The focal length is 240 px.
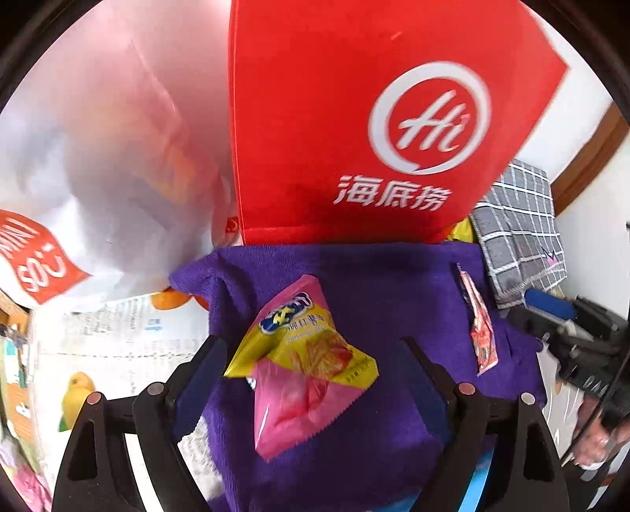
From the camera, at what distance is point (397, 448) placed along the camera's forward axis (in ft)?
0.501

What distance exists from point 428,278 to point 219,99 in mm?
265

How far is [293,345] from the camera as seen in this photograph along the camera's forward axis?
129 millimetres

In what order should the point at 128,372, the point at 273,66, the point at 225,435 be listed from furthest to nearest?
1. the point at 128,372
2. the point at 225,435
3. the point at 273,66

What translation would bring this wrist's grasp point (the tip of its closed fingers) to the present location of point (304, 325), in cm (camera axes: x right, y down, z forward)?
(-0.4, -0.6, 0.4)

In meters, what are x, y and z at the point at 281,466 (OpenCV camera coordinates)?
(-0.021, 0.138, 0.132)

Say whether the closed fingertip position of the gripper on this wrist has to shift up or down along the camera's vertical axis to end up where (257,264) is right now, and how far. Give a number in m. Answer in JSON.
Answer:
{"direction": "up", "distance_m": 0.041}

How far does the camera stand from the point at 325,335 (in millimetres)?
138

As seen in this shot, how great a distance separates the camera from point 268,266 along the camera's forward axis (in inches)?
7.36

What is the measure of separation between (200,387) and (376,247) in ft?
0.569

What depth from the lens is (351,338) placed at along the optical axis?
0.194 metres

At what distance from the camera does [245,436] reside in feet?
0.430

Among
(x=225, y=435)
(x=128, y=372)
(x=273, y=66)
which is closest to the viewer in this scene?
(x=273, y=66)

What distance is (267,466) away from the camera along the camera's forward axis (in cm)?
12.8

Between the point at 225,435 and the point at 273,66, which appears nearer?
the point at 273,66

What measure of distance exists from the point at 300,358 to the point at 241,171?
4.34 inches

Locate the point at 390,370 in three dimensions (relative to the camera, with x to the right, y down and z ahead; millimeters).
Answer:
(66, 82, 186)

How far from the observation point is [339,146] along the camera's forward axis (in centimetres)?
12.0

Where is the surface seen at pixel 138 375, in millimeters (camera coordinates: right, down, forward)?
(-141, 83, 148)

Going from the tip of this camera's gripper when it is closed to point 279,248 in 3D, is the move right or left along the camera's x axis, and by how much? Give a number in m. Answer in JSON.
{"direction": "left", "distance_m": 0.024}

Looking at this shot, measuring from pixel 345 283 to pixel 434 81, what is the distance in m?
0.171

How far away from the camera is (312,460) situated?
0.141 m

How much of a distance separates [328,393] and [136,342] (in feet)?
0.528

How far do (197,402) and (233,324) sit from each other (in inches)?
3.66

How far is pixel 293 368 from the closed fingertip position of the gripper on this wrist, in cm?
2.1

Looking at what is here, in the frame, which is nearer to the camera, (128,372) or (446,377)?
(446,377)

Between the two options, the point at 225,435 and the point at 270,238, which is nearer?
the point at 225,435
